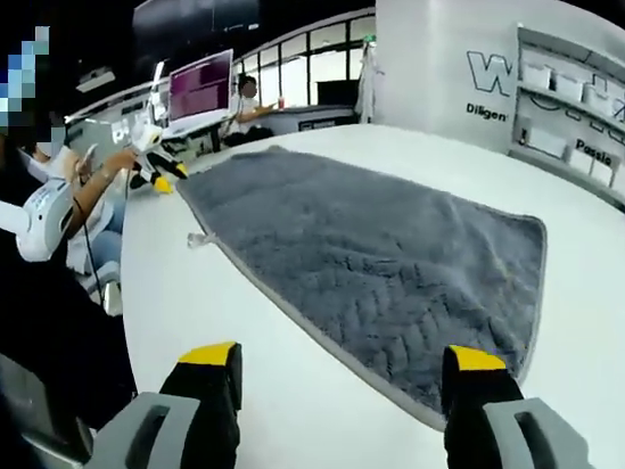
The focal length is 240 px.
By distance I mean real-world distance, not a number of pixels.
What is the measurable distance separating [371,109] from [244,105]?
1474mm

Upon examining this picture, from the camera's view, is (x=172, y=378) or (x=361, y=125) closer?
(x=172, y=378)

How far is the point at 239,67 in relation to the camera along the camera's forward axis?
17.912ft

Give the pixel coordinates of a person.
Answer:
(10, 268)

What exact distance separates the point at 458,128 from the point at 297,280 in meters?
2.745

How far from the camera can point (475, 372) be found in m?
0.067

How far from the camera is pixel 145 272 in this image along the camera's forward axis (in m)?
0.251

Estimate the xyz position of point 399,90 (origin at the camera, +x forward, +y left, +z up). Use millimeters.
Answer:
(2280, -952, 1672)

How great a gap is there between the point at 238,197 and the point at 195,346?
27.7 centimetres

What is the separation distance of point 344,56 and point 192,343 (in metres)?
4.478

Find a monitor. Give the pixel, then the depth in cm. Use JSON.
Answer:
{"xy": [198, 79], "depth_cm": 68.8}

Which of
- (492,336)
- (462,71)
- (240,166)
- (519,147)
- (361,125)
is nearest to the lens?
(492,336)

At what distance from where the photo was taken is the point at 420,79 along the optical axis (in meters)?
2.064

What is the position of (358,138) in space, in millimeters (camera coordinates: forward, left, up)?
(830, -163, 358)

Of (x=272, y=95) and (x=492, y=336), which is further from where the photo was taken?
(x=272, y=95)

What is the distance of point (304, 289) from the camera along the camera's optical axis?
0.210m

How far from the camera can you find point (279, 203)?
36.3cm

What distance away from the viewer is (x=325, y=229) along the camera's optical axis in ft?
0.954

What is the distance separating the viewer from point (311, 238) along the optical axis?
27.6 cm
